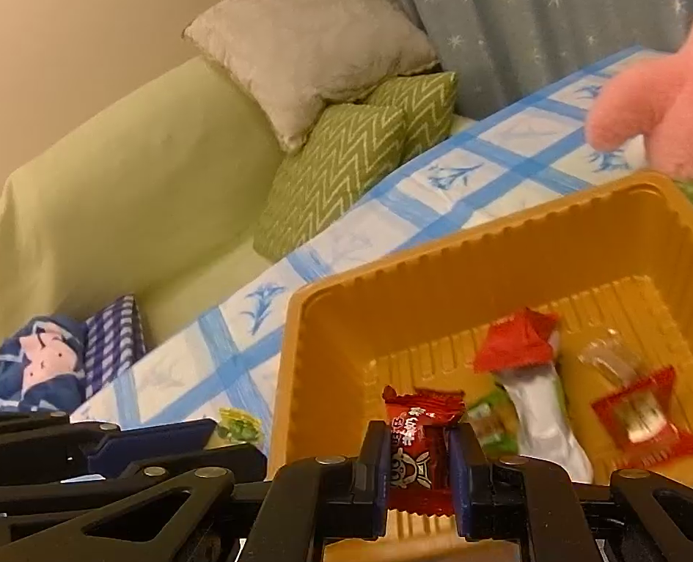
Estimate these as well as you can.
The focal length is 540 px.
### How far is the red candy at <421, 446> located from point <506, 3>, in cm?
95.5 centimetres

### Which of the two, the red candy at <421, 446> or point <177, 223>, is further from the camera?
point <177, 223>

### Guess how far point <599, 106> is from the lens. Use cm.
33.2 centimetres

